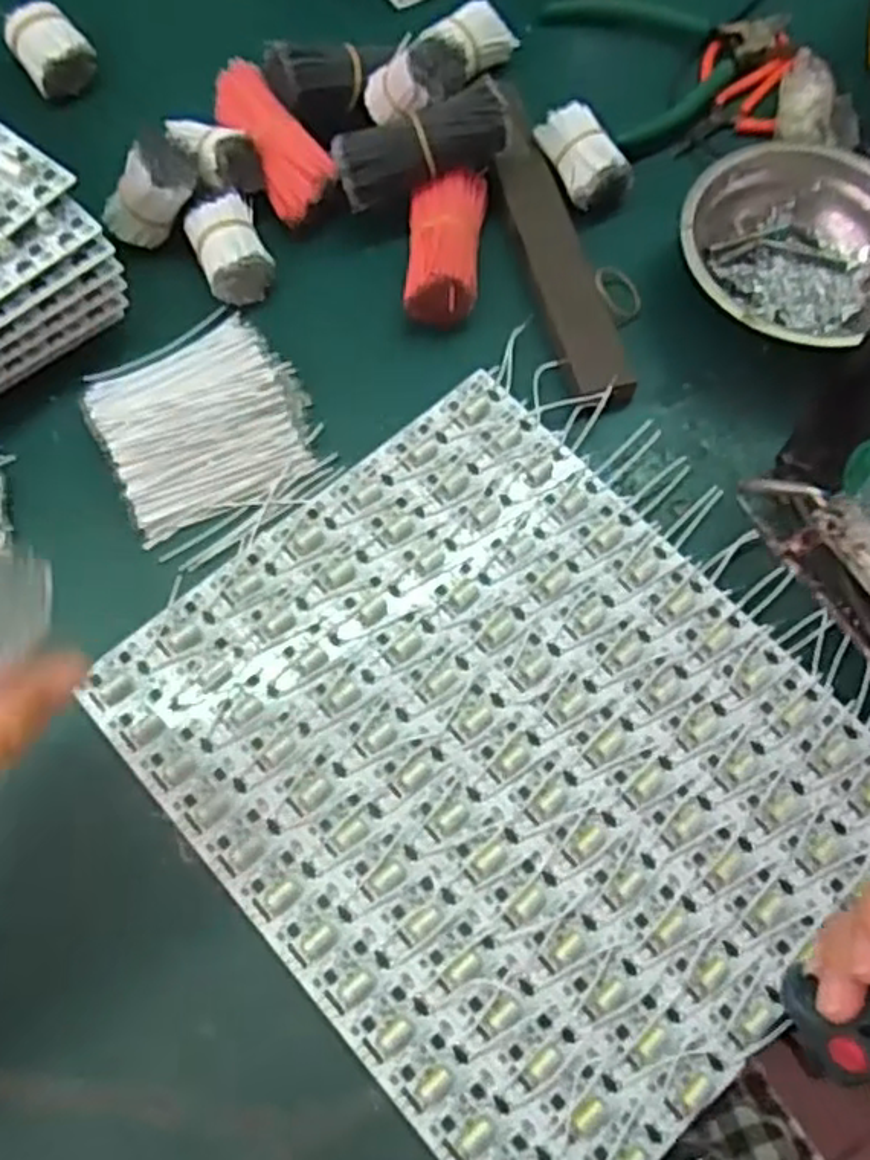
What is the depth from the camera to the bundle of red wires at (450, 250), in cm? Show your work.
Edges: (453, 172), (436, 328)
Physical span parallel to the image plane: about 8.0 cm
Span in pixels = sqrt((453 - 436)^2 + (328 - 172)^2) = 157 px
Focal length: about 920 px
Depth = focal length * physical span / span in pixels = 920 * 8.0 / 157 = 46.9 cm
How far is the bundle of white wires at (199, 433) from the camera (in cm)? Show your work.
Edges: (113, 469), (300, 384)
Physical span parallel to the image plane: about 9.6 cm
Span in pixels = sqrt((300 - 113)^2 + (469 - 384)^2) = 205 px
Depth = focal length * physical span / span in pixels = 920 * 9.6 / 205 = 43.1 cm
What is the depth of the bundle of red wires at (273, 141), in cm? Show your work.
Edges: (217, 78), (317, 204)
Physical span parallel to the image plane: about 8.5 cm
Span in pixels = sqrt((317 - 217)^2 + (204 - 78)^2) = 161 px
Depth = focal length * physical span / span in pixels = 920 * 8.5 / 161 = 48.6 cm
